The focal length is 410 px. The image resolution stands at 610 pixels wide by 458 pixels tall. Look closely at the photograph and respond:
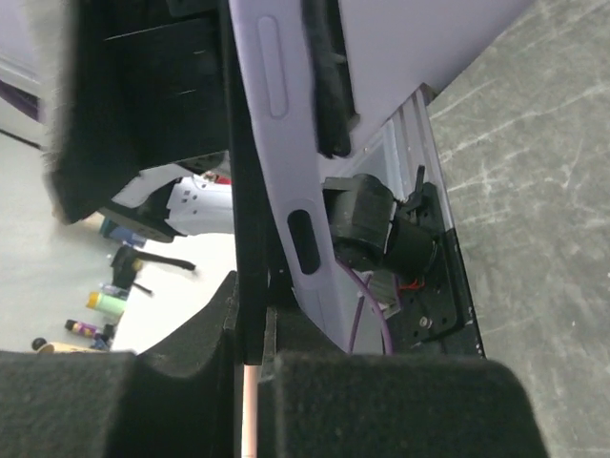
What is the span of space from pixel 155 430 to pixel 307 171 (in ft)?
0.210

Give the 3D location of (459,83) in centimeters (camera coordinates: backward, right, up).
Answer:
(-57.2, 20.9, 19.7)

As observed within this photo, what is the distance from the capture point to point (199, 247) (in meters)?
2.871

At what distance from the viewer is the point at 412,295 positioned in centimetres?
48.6

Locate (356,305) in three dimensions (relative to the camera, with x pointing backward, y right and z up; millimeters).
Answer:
(-574, 70, -105)

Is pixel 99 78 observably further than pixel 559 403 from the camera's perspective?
No

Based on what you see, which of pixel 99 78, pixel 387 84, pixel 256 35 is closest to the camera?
pixel 256 35

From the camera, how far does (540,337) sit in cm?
34.7

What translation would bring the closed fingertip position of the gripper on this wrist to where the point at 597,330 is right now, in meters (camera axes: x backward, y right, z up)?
(-0.165, 0.228, -0.056)

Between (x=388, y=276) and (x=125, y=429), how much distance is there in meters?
0.504

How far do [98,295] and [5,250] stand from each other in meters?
0.681

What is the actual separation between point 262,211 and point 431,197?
1.490 ft

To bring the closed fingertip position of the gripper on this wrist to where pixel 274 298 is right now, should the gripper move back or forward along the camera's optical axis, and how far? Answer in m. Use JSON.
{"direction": "back", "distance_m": 0.041}

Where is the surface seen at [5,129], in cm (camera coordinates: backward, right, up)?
(-281.3, -216.5, 71.9)

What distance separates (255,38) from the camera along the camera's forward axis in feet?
0.263

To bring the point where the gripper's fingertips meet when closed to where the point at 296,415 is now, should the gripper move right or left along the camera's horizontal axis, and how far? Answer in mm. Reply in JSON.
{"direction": "right", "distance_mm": 16}

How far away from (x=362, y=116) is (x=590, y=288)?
456mm

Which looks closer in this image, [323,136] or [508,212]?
[323,136]

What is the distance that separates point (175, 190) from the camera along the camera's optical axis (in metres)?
0.489

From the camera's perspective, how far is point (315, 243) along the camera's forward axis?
0.098m

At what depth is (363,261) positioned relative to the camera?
43.3cm

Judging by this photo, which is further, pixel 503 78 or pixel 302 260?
pixel 503 78

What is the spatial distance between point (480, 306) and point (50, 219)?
9.704 feet

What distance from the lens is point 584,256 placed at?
34.2cm

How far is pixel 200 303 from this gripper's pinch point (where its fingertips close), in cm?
266.2

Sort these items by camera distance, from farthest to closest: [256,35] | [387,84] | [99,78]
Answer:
[387,84], [99,78], [256,35]

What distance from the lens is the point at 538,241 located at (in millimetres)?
382
